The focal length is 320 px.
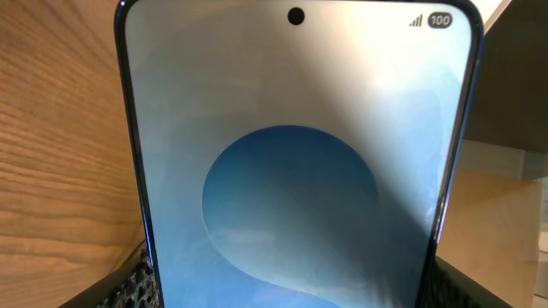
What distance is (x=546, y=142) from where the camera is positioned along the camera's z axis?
83.6 centimetres

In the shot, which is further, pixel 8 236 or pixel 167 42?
pixel 8 236

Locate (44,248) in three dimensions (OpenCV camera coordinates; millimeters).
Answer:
(-206, 86, 298)

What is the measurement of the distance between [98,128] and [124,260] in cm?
18.7

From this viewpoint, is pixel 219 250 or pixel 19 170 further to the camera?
pixel 19 170

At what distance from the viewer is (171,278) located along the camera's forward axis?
0.293ft

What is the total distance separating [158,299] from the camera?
92mm

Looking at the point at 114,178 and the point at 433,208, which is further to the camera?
the point at 114,178

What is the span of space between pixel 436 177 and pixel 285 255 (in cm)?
4.3

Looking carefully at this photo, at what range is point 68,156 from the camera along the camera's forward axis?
301 millimetres

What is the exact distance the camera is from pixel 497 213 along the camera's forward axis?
2.665 feet

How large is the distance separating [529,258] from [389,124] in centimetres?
97.2

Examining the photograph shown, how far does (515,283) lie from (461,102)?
957 mm

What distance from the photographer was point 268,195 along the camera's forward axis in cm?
8.0

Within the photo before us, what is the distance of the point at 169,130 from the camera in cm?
7.6

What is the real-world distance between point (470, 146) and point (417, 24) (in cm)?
97.6

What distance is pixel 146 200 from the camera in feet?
0.270

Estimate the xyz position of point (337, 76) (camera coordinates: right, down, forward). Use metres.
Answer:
(0.014, -0.017, 0.069)

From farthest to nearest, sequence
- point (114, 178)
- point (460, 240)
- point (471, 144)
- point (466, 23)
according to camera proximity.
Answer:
point (471, 144)
point (460, 240)
point (114, 178)
point (466, 23)

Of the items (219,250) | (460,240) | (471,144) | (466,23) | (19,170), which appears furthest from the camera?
(471,144)

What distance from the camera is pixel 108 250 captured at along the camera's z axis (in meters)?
0.385

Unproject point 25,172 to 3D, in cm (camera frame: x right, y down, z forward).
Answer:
(-19.7, 1.5, 26.5)
